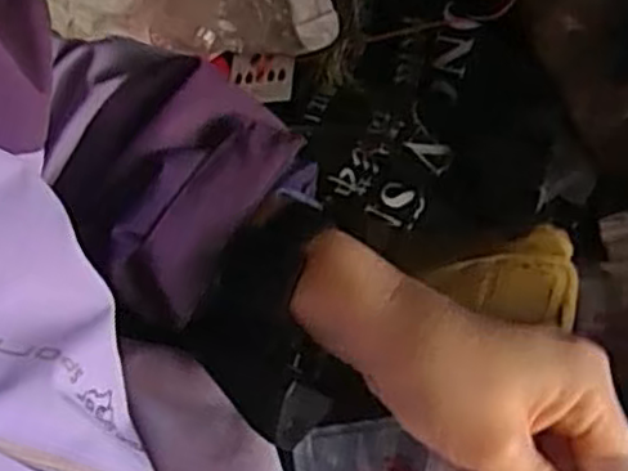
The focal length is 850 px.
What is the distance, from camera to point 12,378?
266 millimetres

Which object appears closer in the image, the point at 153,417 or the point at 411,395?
the point at 411,395

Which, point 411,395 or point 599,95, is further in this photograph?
point 599,95

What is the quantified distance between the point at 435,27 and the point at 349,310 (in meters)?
0.485

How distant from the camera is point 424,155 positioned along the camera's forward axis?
0.779 metres

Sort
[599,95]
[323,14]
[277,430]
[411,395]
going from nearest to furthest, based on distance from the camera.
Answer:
[411,395]
[277,430]
[323,14]
[599,95]

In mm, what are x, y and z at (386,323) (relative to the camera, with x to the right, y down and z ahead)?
(26, 32, 325)

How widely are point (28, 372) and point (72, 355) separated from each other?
1.7 centimetres

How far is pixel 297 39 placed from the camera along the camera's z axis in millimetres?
778

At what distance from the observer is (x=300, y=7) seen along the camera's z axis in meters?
0.753

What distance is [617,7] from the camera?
0.745m

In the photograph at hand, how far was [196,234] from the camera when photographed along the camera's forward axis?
14.12 inches

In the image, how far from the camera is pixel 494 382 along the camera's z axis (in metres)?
0.316

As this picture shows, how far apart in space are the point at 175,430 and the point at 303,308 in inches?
3.71

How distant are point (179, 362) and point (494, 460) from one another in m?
0.161

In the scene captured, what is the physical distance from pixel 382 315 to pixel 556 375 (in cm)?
6.5

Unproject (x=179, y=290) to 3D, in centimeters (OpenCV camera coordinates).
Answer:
(-5.9, 2.4, 37.0)

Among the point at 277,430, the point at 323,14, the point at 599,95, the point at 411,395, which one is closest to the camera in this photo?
the point at 411,395

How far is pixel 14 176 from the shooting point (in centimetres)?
26.3

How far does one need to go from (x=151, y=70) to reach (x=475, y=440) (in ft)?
0.691

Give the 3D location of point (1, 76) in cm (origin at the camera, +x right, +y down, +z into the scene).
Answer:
(-12.7, -6.5, 33.3)

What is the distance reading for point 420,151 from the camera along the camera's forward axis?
769 mm
